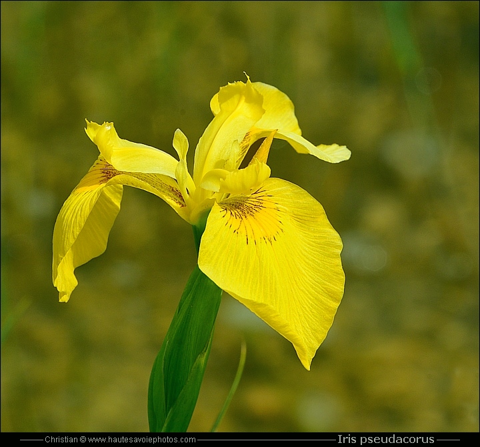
I need the actual distance from the drooping yellow petal located at [278, 261] to the green flower stem located at [184, 353], not the on-screen one. Answer: 1.9 inches
Given 6 inches, is the green flower stem located at [184, 353] nearer the camera than that? Answer: No
Is it the case that the drooping yellow petal located at [278, 261] is closer to the camera than the surface at [94, 175]? Answer: Yes
